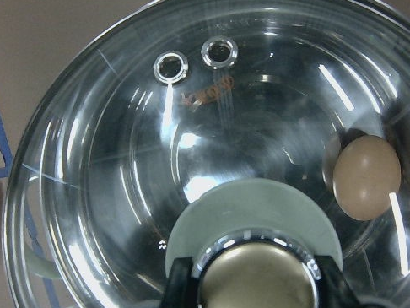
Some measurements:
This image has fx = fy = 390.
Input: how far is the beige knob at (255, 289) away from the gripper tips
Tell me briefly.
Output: From the end effector fingertips to the beige knob at (255, 289) it is 2.8 cm.
